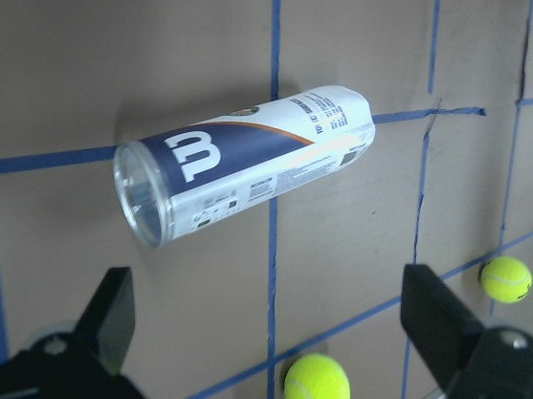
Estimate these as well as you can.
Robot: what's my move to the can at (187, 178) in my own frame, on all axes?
45 mm to the left, 5 mm up and 128 mm forward, gripper frame.
